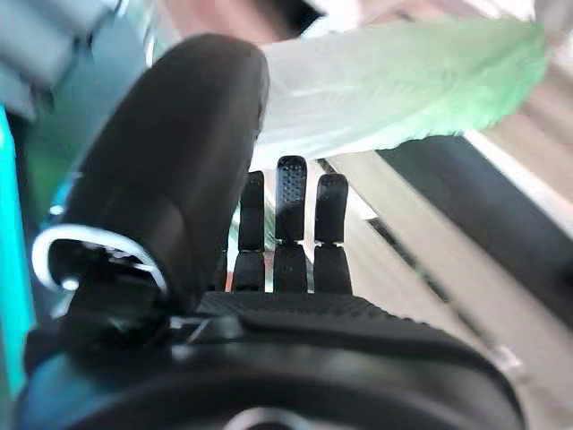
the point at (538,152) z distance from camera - 0.22 m.
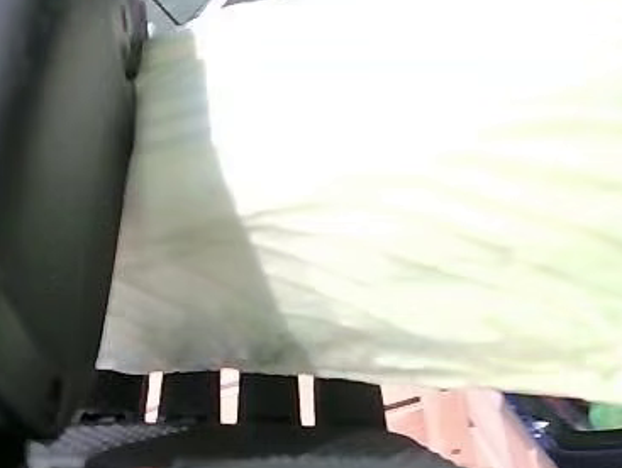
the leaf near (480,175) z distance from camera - 0.08 m.
